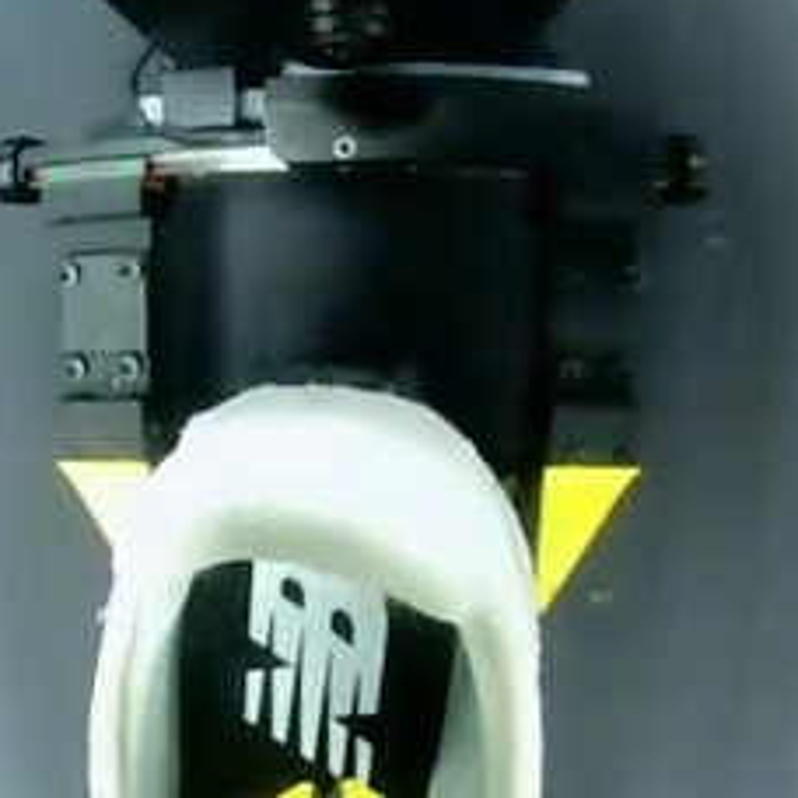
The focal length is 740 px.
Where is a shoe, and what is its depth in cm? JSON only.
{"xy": [320, 610], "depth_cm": 15.5}
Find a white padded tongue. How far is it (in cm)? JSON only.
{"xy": [358, 488], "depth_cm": 10.1}
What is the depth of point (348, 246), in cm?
14.8
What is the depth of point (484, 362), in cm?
15.2
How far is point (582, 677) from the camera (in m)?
0.192
